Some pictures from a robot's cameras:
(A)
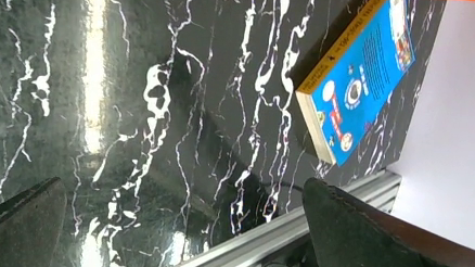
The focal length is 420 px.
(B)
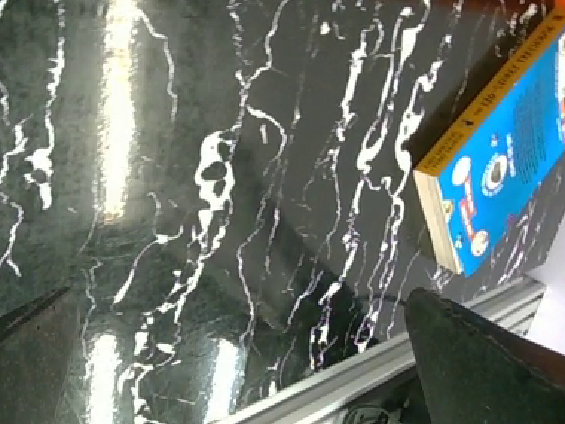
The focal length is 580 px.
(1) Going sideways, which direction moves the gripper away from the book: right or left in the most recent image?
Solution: Left.
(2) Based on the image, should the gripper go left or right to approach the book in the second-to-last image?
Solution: Right.
